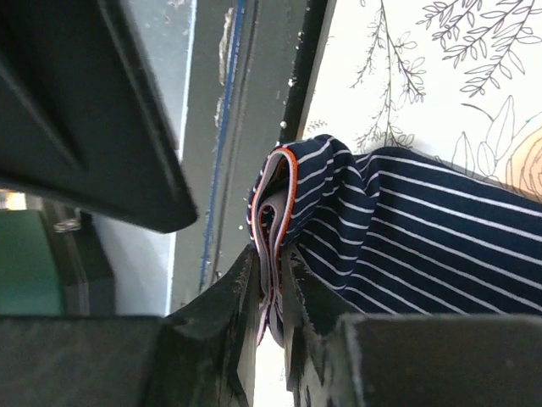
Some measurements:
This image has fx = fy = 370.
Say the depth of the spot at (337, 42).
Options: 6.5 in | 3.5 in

6.5 in

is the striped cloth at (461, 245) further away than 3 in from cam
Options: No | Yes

Yes

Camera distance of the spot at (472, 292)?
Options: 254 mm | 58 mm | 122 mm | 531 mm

122 mm

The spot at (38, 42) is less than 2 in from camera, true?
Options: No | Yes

No

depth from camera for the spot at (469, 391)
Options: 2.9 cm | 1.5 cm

2.9 cm

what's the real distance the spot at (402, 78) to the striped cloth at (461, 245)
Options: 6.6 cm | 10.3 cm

6.6 cm

